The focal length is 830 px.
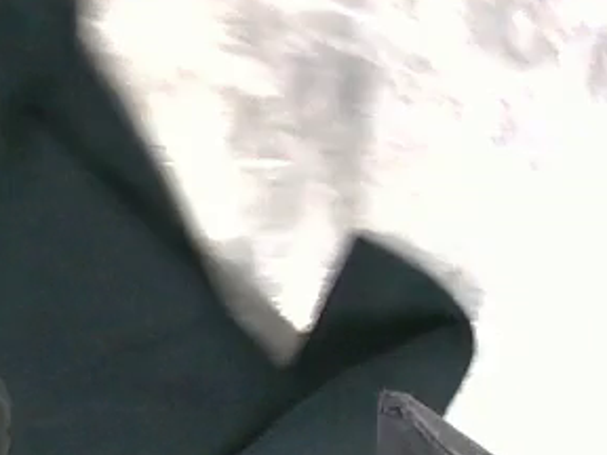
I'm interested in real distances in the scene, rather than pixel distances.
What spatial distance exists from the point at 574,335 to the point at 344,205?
8.0 centimetres

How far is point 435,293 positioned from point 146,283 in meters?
0.09

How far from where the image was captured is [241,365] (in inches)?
10.50

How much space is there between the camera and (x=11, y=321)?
275mm

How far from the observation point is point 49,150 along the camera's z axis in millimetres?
267

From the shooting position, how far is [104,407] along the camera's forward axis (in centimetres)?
27.4

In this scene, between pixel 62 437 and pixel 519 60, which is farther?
pixel 62 437

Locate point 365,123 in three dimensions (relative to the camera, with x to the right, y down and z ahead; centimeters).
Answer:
(1.8, -3.1, 25.5)

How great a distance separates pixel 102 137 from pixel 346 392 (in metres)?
0.11

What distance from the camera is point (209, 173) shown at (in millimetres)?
263

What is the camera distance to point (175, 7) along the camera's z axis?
25.8 cm

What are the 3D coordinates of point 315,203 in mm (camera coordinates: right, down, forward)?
(3, -7, 260)

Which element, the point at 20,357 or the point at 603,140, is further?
the point at 20,357

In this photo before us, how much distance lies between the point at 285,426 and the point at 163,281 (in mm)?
62

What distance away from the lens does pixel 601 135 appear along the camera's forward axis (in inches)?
9.74

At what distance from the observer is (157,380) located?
27.0cm

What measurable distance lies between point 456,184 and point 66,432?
6.09 inches

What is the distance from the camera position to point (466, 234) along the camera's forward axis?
25.5cm

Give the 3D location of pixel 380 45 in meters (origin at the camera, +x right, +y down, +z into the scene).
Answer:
(0.022, -0.053, 0.252)

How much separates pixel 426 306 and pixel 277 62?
87mm
